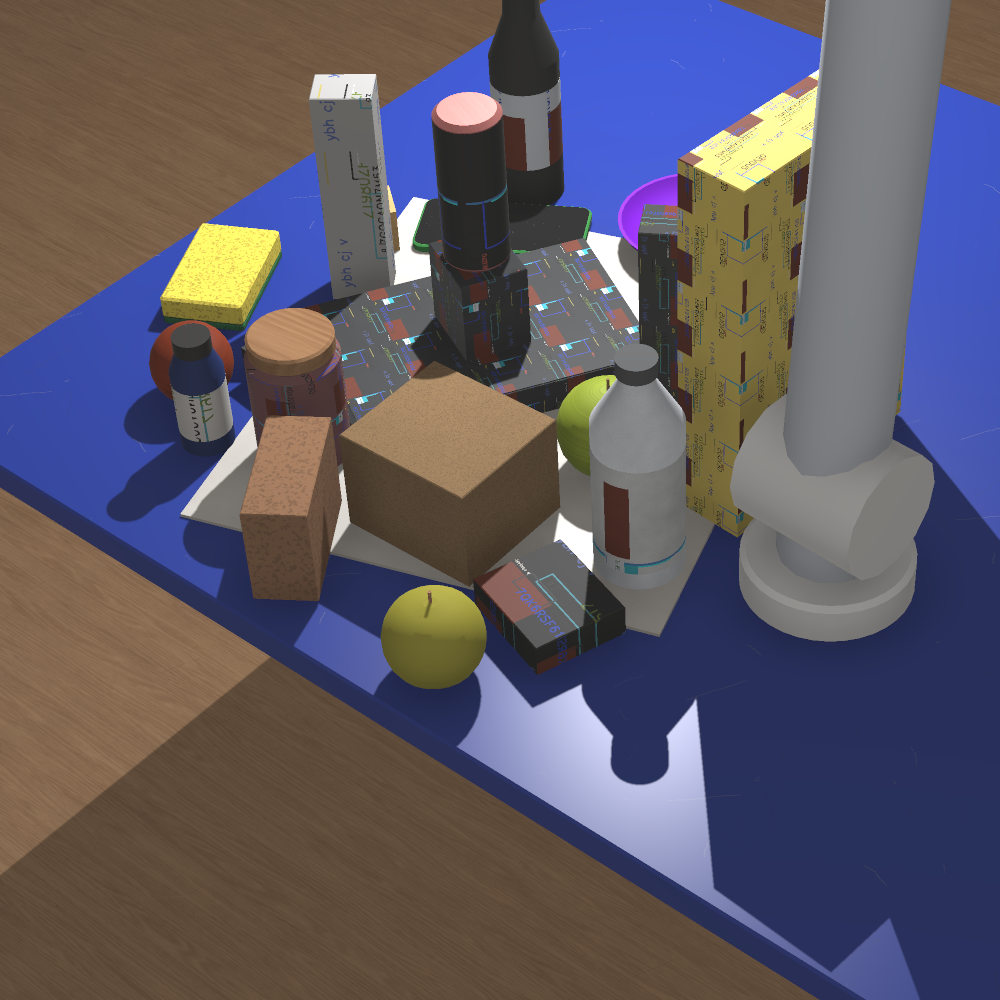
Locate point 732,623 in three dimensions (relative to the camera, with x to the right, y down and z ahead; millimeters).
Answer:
(165, 88, 1685)

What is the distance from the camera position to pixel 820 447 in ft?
5.203

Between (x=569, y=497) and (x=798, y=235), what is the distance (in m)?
0.291

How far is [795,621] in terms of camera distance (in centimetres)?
165.8

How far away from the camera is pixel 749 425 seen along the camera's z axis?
168.4 cm

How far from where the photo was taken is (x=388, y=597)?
172.3 cm

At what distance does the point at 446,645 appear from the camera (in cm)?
160.8

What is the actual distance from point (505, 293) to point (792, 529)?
341 millimetres

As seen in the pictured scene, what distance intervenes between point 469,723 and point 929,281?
0.607 metres

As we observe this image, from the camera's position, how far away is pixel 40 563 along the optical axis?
2879mm

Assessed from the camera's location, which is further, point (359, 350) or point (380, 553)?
point (359, 350)

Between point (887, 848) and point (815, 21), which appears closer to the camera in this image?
point (887, 848)

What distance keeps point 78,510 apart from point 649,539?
0.447 meters

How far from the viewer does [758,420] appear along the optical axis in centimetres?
163.6

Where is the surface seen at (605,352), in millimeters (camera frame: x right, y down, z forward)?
(83, -116, 1870)

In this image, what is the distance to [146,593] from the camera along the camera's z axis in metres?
2.830

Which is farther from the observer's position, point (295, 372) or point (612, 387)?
point (295, 372)

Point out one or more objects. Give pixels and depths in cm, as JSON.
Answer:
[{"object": "jar", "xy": [296, 370], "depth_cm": 174.6}, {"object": "box", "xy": [291, 508], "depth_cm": 167.0}]
